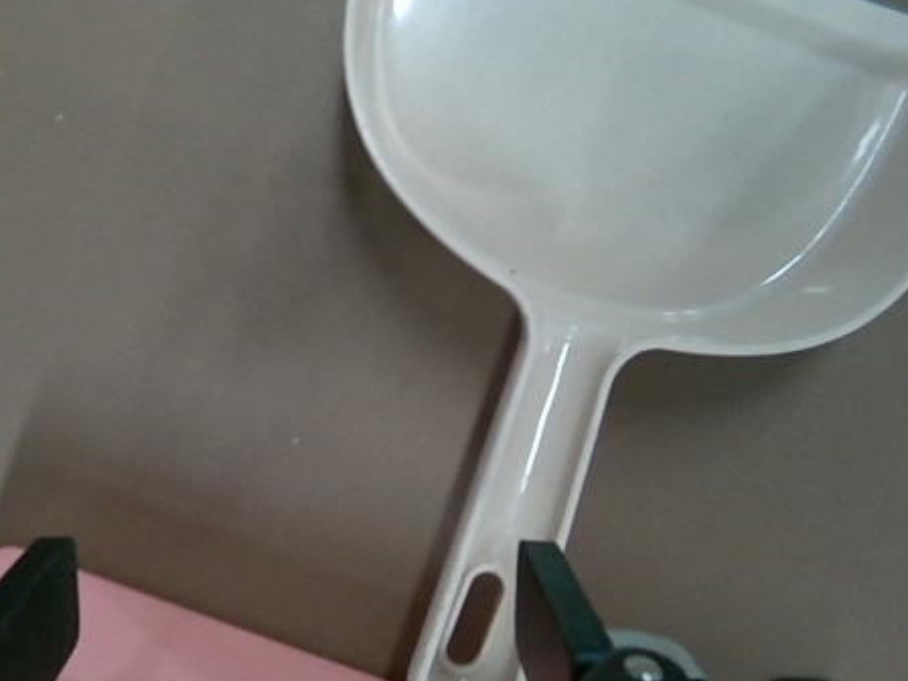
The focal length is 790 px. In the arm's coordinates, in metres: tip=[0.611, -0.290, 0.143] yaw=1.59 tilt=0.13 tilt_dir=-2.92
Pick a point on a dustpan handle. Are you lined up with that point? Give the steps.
Dustpan handle: pixel (467, 675)
Going straight down, the gripper lands at: (330, 464)
Error right in the image ≈ 0.043 m
Error up in the image ≈ -0.049 m
Image right, in the arm's axes = (cos(yaw), sin(yaw)) = (cos(1.59), sin(1.59)) = (-0.019, 1.000)
Image up, in the arm's axes = (-sin(yaw), cos(yaw)) = (-1.000, -0.019)
Move = error right × image right + error up × image up = 0.043 × (-0.019, 1.000) + (-0.049) × (-1.000, -0.019) = (0.048, 0.044) m
Target = tip + move = (0.611, -0.290) + (0.048, 0.044) = (0.659, -0.246) m
Distance to move = √(0.048² + 0.044²) = 0.065 m
Lined up (within 0.02 m)? 0.065 ≥ 0.02, so no
